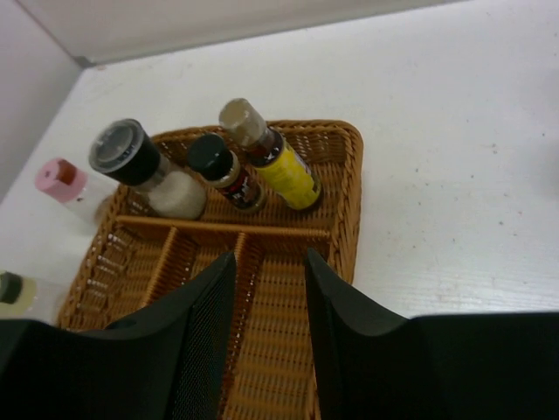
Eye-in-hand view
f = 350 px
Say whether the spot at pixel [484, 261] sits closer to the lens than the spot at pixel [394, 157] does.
yes
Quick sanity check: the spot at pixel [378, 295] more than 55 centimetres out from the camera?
no
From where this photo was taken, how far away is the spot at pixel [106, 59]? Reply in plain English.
The spot at pixel [106, 59] sits about 75.6 centimetres away.
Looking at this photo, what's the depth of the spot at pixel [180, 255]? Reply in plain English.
37.1 centimetres.
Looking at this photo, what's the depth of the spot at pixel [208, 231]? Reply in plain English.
I'd say 35.2 centimetres.
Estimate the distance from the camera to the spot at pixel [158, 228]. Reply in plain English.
The camera is 38.3 centimetres from the spot at pixel [158, 228].
